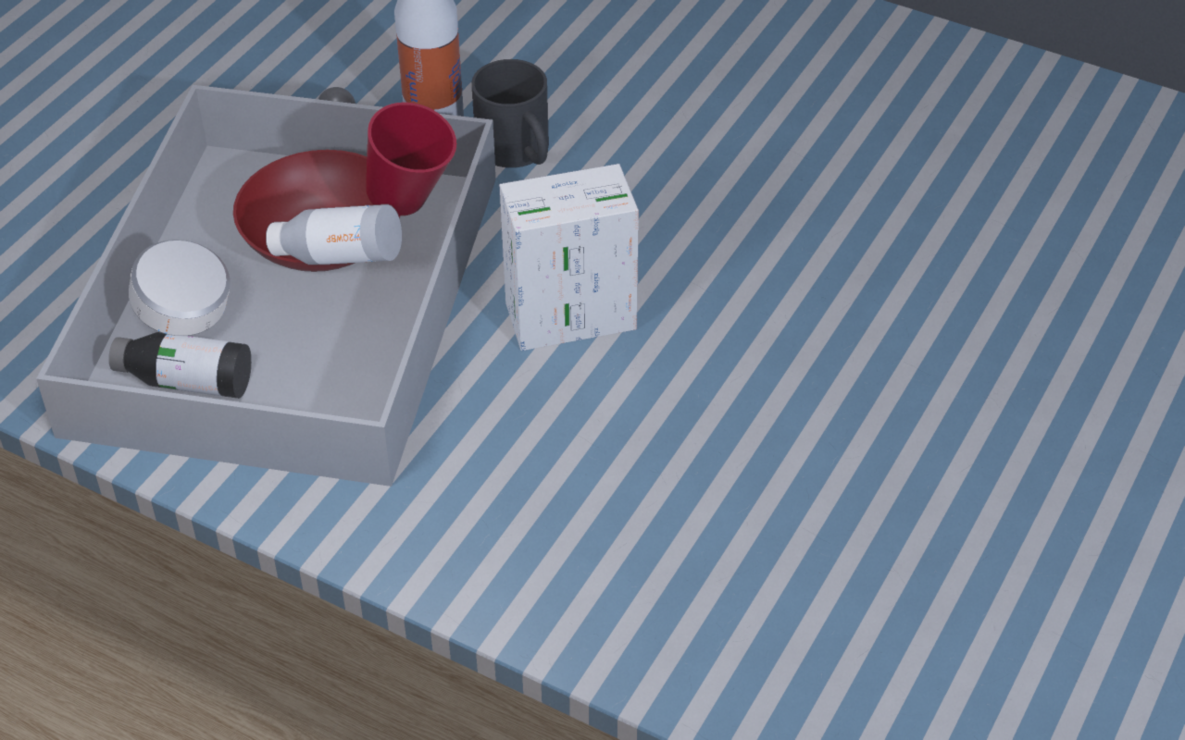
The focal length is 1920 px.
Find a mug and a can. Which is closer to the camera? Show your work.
Mug: pixel (514, 110), depth ≈ 184.8 cm
Can: pixel (179, 288), depth ≈ 166.5 cm
Comparison: 166.5 < 184.8
Closer: can
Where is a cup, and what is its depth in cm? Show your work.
Position in the image: (410, 148)
Edge pixels: (372, 204), (429, 108)
Span in the image = √((429 - 372)² + (204 - 108)²) = 112 px
Physical span ≈ 10.2 cm
Depth = focal length × physical span / span in the image = 1920 × 10.2 / 112 = 174.9 cm
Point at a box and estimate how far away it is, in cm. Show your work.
Position in the image: (569, 256)
Edge pixels: (503, 268), (637, 245)
Span in the image = √((637 - 503)² + (268 - 245)²) = 136 px
Physical span ≈ 11.9 cm
Depth = focal length × physical span / span in the image = 1920 × 11.9 / 136 = 168.0 cm
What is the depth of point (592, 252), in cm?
166.1
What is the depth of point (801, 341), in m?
1.734
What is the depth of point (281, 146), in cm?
190.3
